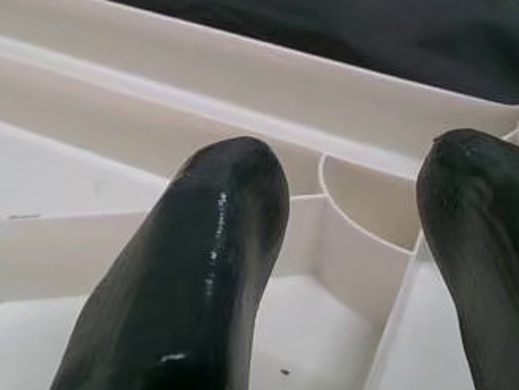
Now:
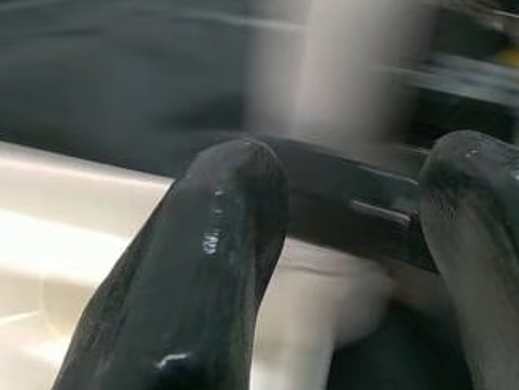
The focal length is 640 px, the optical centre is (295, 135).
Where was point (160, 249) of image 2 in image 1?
on the gripper
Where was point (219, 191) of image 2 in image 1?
on the gripper
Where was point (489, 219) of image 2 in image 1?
on the gripper
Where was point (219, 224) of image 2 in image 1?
on the gripper
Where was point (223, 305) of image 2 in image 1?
on the gripper
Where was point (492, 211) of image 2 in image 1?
on the gripper
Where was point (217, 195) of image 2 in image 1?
on the gripper
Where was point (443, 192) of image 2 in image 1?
on the gripper
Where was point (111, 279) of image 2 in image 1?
on the gripper
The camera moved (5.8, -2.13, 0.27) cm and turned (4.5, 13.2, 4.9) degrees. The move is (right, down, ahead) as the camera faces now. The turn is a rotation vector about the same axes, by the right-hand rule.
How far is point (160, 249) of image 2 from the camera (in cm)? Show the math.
Match in image 1: it moves with the camera, so can't triangulate
Estimated depth ≈ 6.5 cm
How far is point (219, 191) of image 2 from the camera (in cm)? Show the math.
Match in image 1: it moves with the camera, so can't triangulate
Estimated depth ≈ 7.3 cm
